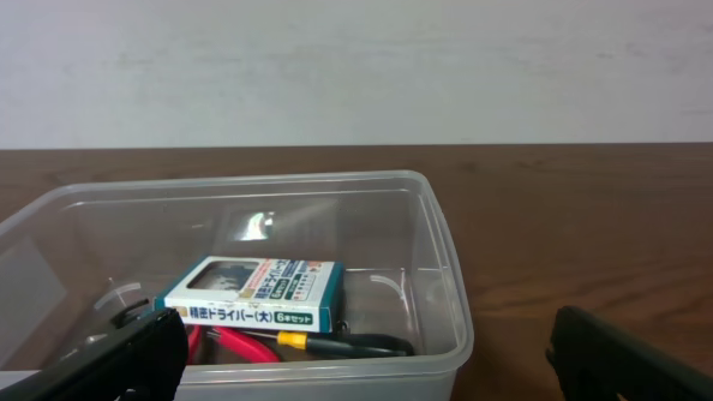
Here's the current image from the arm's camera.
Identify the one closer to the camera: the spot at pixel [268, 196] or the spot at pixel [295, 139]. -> the spot at pixel [268, 196]
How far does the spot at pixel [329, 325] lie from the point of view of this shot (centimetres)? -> 28.1 centimeters
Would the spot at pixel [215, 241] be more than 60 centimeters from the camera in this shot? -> no
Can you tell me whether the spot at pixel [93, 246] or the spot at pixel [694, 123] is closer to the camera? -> the spot at pixel [93, 246]
